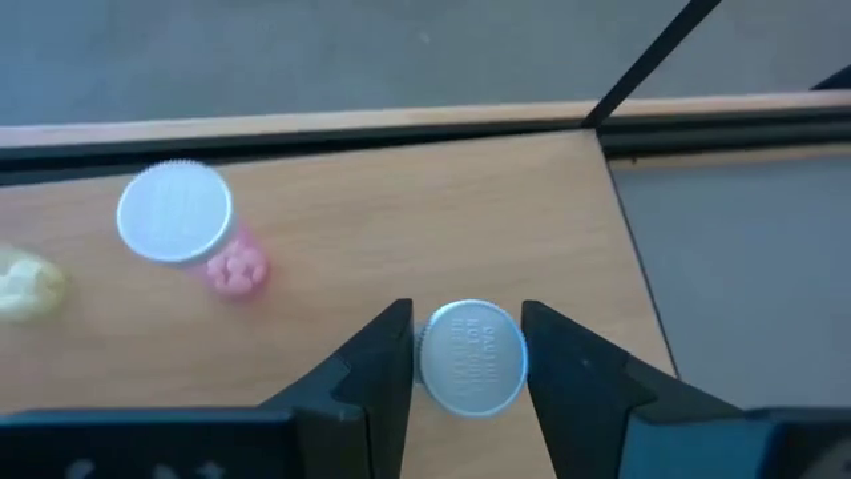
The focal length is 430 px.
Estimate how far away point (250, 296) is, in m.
0.159
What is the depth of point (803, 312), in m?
0.248
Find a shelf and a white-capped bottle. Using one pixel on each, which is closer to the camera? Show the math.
Shelf: at (400, 188), depth ≈ 18.1 cm
White-capped bottle: at (472, 359), depth ≈ 9.5 cm
Compare the depths: 9.5 < 18.1
Answer: white-capped bottle
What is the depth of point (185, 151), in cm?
19.8
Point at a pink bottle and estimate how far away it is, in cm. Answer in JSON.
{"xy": [188, 226], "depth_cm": 10.3}
